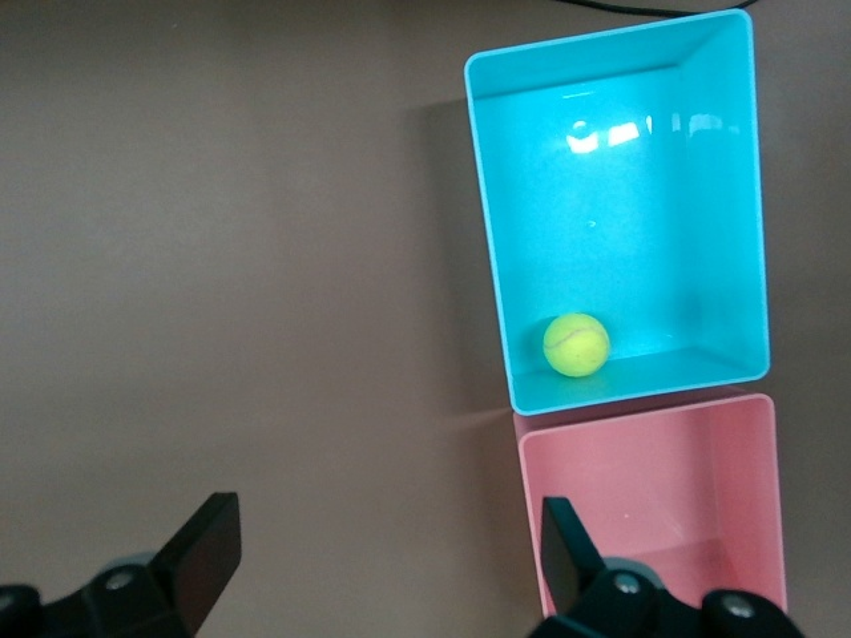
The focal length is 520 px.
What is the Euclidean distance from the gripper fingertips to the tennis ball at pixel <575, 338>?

roughly 38.9cm

